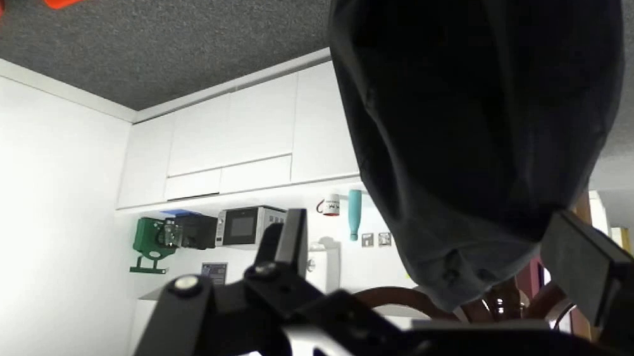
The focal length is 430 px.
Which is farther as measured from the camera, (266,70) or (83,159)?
(83,159)

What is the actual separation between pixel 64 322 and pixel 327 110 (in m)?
2.43

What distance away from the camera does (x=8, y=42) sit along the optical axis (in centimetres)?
281.6

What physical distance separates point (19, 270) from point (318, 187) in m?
2.19

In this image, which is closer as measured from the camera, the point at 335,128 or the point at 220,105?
the point at 335,128

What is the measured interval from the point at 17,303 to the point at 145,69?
177.1 centimetres

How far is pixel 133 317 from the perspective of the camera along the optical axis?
354.3cm

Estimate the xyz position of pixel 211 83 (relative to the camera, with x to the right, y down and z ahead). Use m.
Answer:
(-0.759, -0.690, 3.177)

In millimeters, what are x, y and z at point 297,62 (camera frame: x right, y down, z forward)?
(-122, -726, 2723)

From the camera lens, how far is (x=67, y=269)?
3.23 m

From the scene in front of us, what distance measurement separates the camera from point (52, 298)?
10.306 feet

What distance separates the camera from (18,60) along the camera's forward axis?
3.03 meters

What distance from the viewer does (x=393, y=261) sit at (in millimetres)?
2565

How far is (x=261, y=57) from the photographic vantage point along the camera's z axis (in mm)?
2776

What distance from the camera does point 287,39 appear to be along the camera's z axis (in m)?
2.56

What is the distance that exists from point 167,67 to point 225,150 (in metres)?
0.71

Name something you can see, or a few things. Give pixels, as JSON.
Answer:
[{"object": "coat", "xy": [460, 261]}]

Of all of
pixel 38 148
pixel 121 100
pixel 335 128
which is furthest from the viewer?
pixel 121 100
